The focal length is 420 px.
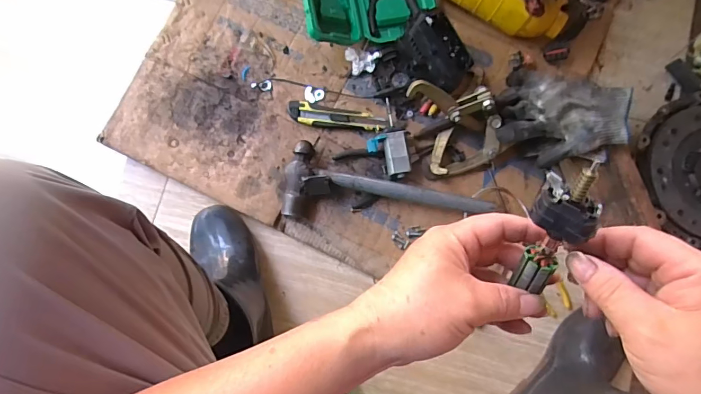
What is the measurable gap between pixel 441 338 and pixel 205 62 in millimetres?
647

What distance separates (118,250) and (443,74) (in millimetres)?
542

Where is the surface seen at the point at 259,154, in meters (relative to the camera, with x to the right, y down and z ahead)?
(-0.151, -0.070, 0.704)

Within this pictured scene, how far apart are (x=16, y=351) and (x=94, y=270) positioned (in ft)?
0.175

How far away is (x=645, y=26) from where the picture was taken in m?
0.763

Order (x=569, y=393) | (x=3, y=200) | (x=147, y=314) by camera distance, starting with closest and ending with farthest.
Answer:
(x=3, y=200) < (x=147, y=314) < (x=569, y=393)

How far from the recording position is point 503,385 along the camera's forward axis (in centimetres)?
66.5

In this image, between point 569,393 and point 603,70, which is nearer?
point 569,393

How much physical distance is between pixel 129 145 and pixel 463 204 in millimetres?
549

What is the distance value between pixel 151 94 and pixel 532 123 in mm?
618

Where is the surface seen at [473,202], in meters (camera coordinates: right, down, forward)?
(0.188, 0.008, 0.649)

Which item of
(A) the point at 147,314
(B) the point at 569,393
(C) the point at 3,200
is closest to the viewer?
(C) the point at 3,200

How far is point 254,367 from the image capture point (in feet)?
0.797

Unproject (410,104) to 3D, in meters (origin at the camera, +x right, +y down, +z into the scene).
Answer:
(0.101, -0.155, 0.714)

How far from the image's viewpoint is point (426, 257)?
26.9 centimetres

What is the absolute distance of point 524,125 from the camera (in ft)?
2.109

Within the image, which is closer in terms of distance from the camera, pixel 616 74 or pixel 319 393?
pixel 319 393

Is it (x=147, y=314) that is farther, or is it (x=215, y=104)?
(x=215, y=104)

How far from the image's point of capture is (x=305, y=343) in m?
0.249

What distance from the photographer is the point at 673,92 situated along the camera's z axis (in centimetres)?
73.7

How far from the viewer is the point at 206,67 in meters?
0.727

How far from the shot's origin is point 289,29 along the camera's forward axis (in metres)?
0.736

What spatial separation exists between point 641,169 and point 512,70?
0.259 meters
